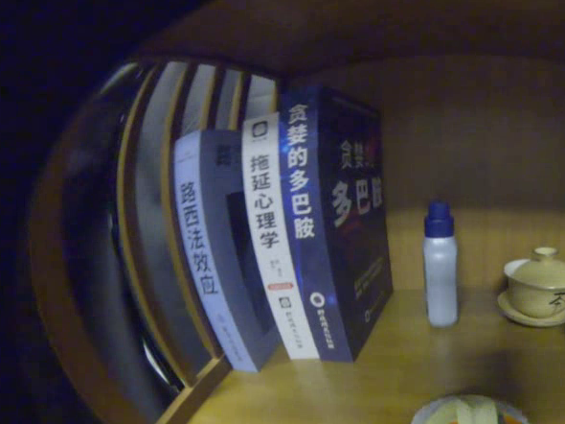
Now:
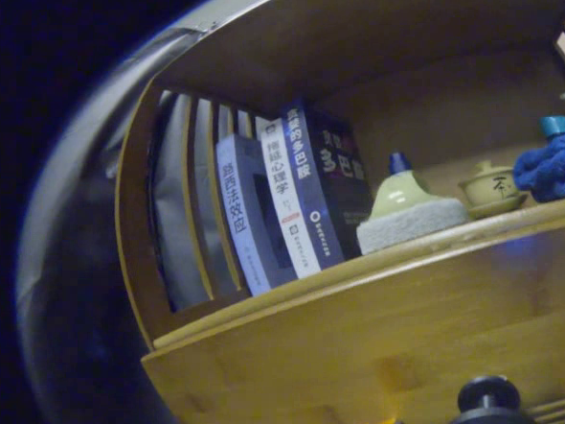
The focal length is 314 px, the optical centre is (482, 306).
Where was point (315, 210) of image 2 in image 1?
[318, 291]
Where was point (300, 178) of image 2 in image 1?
[297, 238]
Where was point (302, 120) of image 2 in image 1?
[311, 129]
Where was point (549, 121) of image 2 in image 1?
out of view
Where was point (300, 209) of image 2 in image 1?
[295, 281]
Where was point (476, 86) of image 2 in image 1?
out of view
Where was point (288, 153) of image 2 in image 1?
[283, 185]
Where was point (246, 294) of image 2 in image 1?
[226, 367]
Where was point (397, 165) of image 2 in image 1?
[437, 224]
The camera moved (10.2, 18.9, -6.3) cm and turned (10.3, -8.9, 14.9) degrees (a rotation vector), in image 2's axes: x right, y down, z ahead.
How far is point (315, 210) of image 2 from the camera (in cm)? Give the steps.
In image 1: (318, 291)
Lens distortion: too large to triangulate
Estimated depth ≈ 31.8 cm
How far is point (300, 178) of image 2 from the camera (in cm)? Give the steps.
In image 1: (297, 238)
Lens distortion: too large to triangulate
Estimated depth ≈ 30.5 cm
